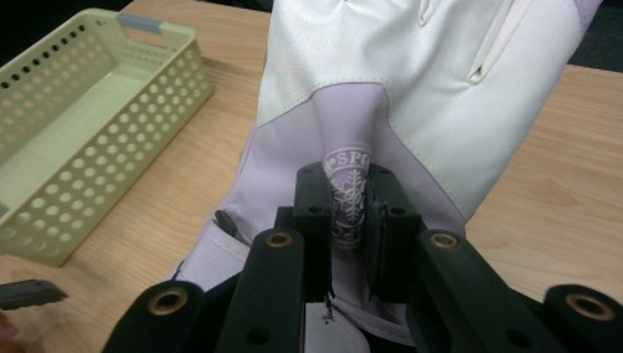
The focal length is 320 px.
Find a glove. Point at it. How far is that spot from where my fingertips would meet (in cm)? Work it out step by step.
Where the fingertips would meet: pixel (336, 194), depth ≈ 11.2 cm
Glove: pixel (409, 83), depth ≈ 10.0 cm
Forward = object depth - fingertip depth = 10.0 - 11.2 = -1.2 cm
Right of the fingertips ≈ 2.2 cm
Down from the fingertips ≈ -3.6 cm
Total distance = √(forward² + right² + down²) = √((-1.2)² + 2.2² + (-3.6)²) = 4.4 cm
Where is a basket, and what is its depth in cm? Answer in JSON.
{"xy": [106, 86], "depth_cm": 46.7}
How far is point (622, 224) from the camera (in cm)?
26.7
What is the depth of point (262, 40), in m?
0.48
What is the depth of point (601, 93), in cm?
34.4
